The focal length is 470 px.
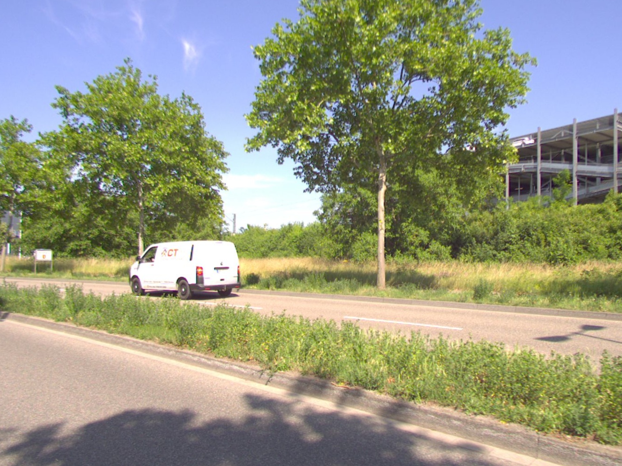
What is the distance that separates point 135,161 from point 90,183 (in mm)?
5138

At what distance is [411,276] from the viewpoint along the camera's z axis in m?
21.4

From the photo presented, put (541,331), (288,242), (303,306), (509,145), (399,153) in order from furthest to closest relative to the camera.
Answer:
(288,242)
(399,153)
(509,145)
(303,306)
(541,331)

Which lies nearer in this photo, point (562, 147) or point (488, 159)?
point (488, 159)

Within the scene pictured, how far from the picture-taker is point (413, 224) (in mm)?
34770

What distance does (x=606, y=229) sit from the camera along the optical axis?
97.9ft

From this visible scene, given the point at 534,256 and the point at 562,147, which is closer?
the point at 534,256

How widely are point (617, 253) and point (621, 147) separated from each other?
159ft

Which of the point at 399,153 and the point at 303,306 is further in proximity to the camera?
the point at 399,153

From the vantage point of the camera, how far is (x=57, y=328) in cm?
952

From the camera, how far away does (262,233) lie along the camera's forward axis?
80.3 meters

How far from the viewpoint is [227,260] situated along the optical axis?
48.2ft

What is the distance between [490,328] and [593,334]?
1.77 meters

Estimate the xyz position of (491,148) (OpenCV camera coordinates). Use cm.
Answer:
(624, -283, 1573)

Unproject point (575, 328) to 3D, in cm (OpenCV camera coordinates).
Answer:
(511, 178, 858)

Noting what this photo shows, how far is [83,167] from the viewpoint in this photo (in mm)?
24474

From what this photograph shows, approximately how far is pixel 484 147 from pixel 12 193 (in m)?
35.0

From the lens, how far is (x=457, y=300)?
41.0 feet

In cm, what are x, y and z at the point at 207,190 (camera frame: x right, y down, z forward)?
(-535, -214, 2487)

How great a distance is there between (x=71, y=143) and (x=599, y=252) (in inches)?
1192

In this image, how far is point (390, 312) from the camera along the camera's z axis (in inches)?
458

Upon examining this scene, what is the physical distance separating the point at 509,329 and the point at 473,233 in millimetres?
32645

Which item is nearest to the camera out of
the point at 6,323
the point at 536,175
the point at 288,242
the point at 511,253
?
the point at 6,323
